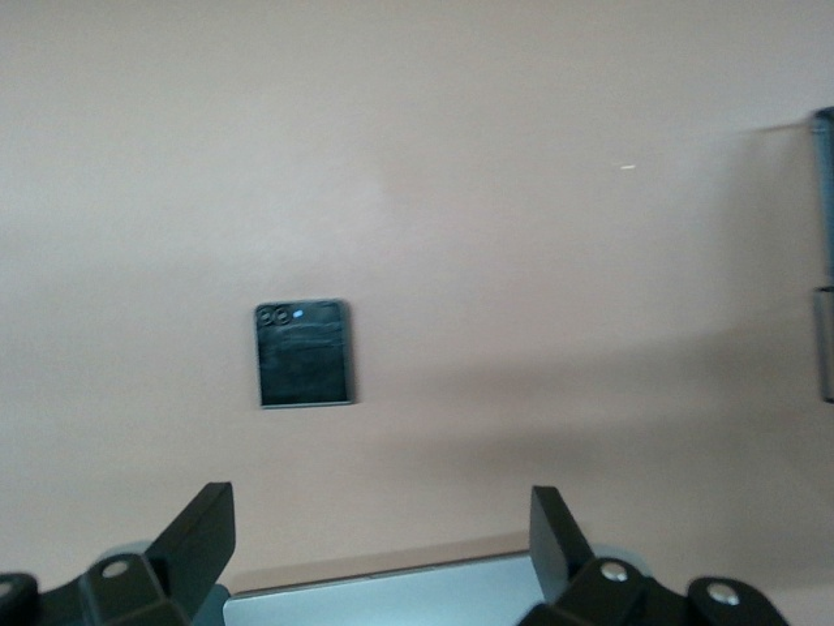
Is the breadth of the phone smaller than 18 centimetres? (yes/no) yes
I want to know how far the phone is from the camera. Use centimeters. Roughly is fine. Leave out the unit. 40
